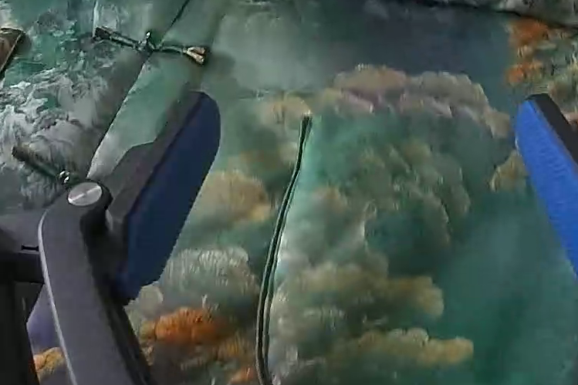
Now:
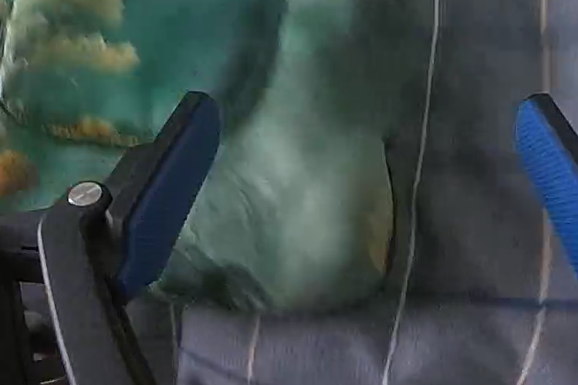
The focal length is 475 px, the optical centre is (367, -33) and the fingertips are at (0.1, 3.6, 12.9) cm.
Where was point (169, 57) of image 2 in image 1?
[509, 349]
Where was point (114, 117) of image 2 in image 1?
out of view
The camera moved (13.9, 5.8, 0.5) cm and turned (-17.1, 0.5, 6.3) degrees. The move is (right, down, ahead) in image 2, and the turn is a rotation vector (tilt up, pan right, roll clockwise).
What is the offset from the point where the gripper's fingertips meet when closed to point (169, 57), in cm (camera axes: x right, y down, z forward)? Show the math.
In image 1: (509, 349)
Lens distortion: too large to triangulate
Estimated depth ≈ 15.9 cm
Right of the camera ≈ -7.2 cm
Down from the camera ≈ 3.3 cm
From the fingertips = (right, down, depth) - fingertips = (-7.2, 3.3, 15.9) - (0.1, 3.6, 12.9) = (-7.3, -0.3, 3.0) cm
Between the fingers? no
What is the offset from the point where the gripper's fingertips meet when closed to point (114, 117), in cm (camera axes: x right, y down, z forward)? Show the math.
In image 1: out of view, so can't triangulate
Estimated depth ≈ 15.1 cm
Right of the camera ≈ -9.4 cm
Down from the camera ≈ 5.5 cm
From the fingertips = (right, down, depth) - fingertips = (-9.4, 5.5, 15.1) - (0.1, 3.6, 12.9) = (-9.5, 1.9, 2.2) cm
Between the fingers? no
